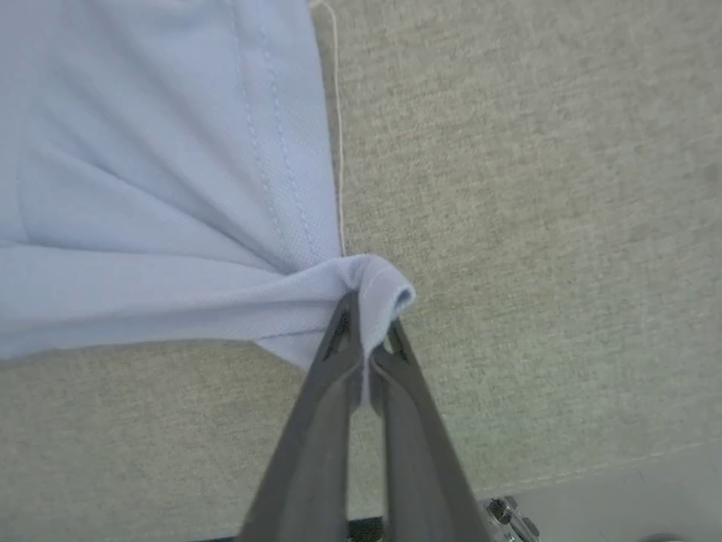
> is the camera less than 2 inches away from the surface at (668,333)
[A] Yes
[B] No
[B] No
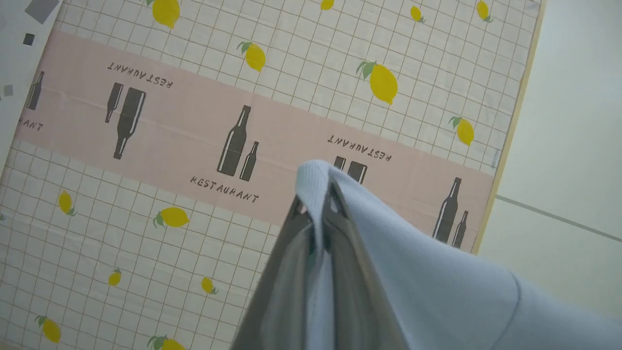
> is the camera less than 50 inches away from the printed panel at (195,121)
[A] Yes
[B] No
[A] Yes
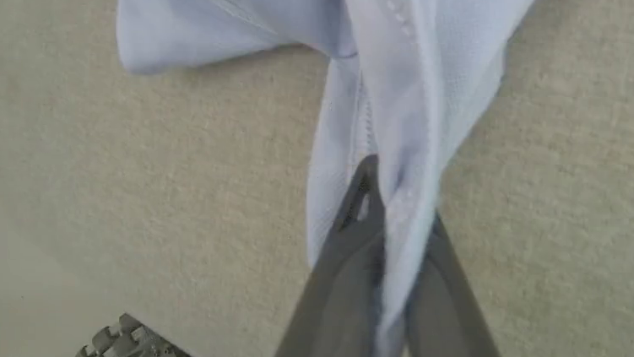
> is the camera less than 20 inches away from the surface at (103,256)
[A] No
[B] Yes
[B] Yes
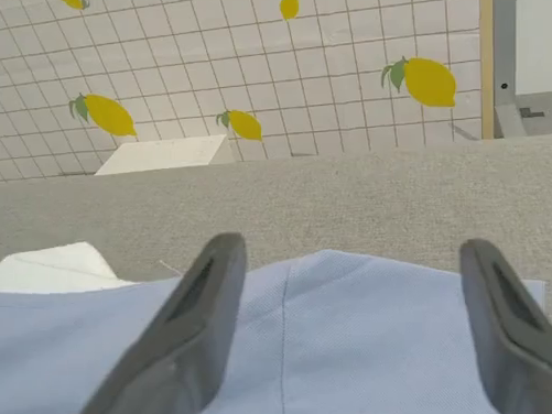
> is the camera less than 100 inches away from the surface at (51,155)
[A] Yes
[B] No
[A] Yes
